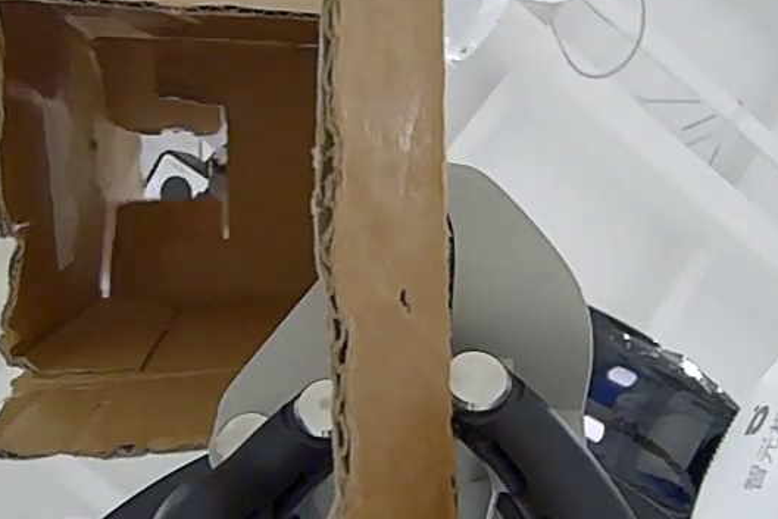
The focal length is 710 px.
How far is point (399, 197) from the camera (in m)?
0.084
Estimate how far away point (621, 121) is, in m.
4.009
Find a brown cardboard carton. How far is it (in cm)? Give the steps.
Location: (383, 16)
Opposite edges: (317, 145), (444, 145)
Size in the image = 444 - 317 = 127 px
Physical size ≈ 1.5 cm
Distance = focal length * physical size / size in the image = 710 * 1.5 / 127 = 8.4 cm
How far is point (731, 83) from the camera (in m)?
4.184
